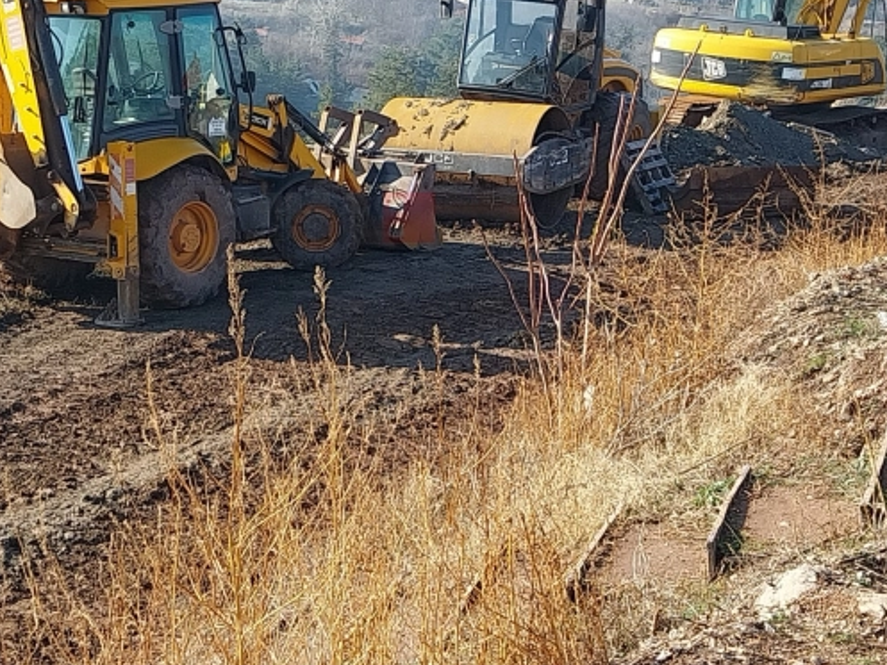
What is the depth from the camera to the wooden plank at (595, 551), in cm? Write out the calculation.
Edges: (621, 503), (568, 597)
True size across the view ≈ 39.3 cm
Apparent size = √((621 − 568)² + (597 − 503)²) = 108 px
Focal length ≈ 1490 px
Depth = focal length × true size ÷ apparent size = 1490 × 39.3 ÷ 108 = 542.2 cm
